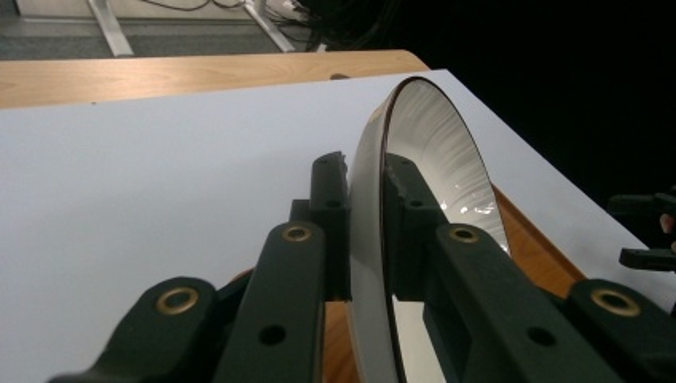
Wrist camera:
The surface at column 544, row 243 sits 42.5 cm from the camera.
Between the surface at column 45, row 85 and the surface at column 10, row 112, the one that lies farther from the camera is the surface at column 45, row 85.
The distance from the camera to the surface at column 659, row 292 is 46.2 cm.
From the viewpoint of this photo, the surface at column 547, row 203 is 50.4 cm away.
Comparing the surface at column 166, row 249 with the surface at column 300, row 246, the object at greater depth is the surface at column 166, row 249.
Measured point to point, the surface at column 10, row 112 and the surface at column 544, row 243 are 56.6 cm apart.
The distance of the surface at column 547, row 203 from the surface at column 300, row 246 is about 53.4 cm.
